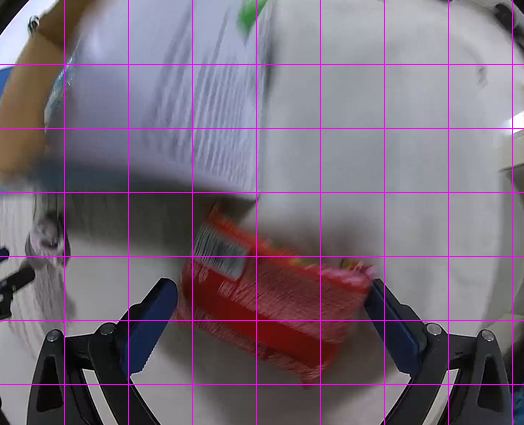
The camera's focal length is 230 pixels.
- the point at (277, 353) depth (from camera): 9.6 centimeters
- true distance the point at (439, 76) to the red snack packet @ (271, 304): 18.3 centimeters
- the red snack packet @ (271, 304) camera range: 9.7 centimeters
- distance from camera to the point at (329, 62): 11.6 centimeters
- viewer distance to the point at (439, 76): 9.7 centimeters
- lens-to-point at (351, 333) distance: 10.7 centimeters
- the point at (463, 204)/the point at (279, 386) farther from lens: the point at (279, 386)
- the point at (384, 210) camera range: 10.7 centimeters
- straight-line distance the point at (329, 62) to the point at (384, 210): 9.9 centimeters
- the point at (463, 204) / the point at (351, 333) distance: 10.4 centimeters
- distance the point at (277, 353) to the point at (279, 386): 4.8 centimeters
